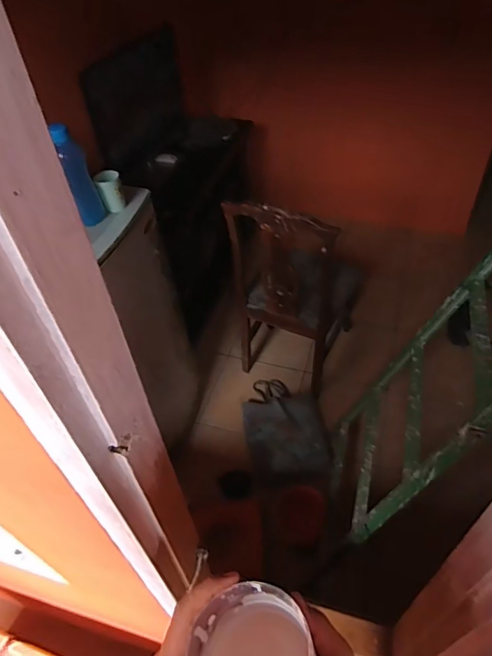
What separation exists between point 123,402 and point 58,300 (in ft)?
0.51

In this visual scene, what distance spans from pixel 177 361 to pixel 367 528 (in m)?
0.95

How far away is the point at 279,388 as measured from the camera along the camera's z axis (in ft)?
6.93

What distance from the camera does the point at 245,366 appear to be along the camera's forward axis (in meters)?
2.13

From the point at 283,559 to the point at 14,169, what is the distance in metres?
1.72

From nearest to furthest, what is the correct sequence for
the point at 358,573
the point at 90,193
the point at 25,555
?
the point at 25,555, the point at 90,193, the point at 358,573

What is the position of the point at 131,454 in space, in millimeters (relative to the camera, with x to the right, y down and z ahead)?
(-123, 137, 505)

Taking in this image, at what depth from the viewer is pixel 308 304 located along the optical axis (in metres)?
1.93

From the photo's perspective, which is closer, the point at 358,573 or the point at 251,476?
the point at 358,573

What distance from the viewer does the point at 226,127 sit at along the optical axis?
2282 millimetres

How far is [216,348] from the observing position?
2.27m

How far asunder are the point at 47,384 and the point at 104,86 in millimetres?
1679

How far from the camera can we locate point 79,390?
15.97 inches

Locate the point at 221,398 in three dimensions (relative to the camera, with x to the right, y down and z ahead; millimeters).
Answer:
(-110, 332, 2158)

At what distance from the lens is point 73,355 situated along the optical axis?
37.1 centimetres

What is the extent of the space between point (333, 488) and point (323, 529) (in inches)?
5.47

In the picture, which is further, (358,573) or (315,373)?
(315,373)

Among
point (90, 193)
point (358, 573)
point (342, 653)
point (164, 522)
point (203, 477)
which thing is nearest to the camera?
point (342, 653)

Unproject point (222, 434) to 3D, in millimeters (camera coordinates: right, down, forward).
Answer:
(-96, 452, 1956)

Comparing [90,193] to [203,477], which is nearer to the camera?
[90,193]

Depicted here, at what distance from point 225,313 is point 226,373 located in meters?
0.30

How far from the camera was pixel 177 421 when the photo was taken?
1886 millimetres

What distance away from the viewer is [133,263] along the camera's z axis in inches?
53.05
